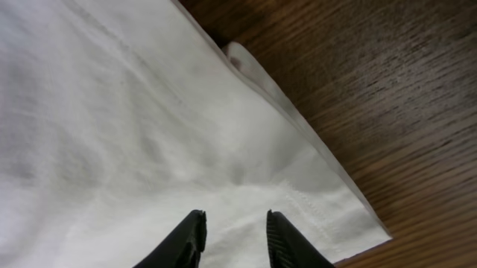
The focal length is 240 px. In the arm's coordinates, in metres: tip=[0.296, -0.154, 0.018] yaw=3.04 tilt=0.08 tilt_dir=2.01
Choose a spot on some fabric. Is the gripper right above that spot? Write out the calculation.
Fabric: pixel (146, 138)
Going straight down, the gripper lands at: (234, 179)
Error right in the image ≈ -0.039 m
Error up in the image ≈ 0.023 m
Image right, in the arm's axes = (cos(yaw), sin(yaw)) = (cos(3.04), sin(3.04)) = (-0.995, 0.101)
Image up, in the arm's axes = (-sin(yaw), cos(yaw)) = (-0.101, -0.995)
Move = error right × image right + error up × image up = -0.039 × (-0.995, 0.101) + 0.023 × (-0.101, -0.995) = (0.036, -0.027) m
New position = tip + move = (0.296, -0.154) + (0.036, -0.027) = (0.332, -0.181) m
Length of the move = √(0.036² + (-0.027)²) = 0.045 m
Lined up (within 0.02 m)? 0.045 ≥ 0.02, so no
